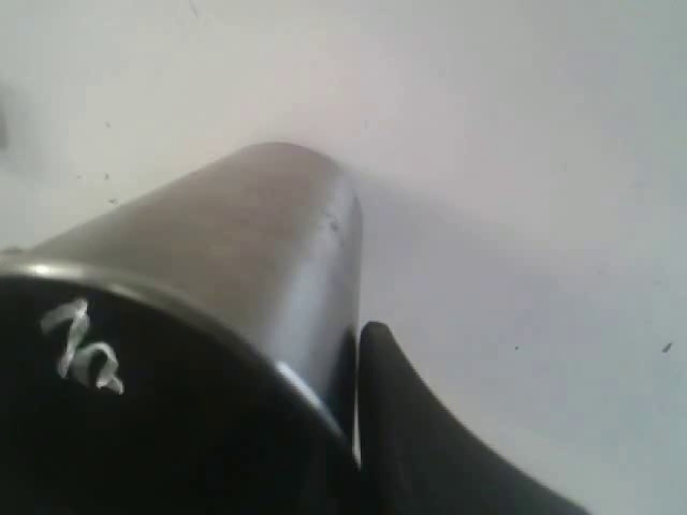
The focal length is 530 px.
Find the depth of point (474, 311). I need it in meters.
About 0.192 meters.
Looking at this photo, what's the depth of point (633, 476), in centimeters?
Somewhere near 20.8 centimeters.
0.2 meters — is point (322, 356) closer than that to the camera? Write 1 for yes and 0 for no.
1
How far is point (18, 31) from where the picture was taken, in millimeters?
177 millimeters, roughly.
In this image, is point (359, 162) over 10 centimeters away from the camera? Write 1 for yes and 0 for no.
1
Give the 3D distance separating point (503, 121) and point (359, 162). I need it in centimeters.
roughly 4.8 centimeters
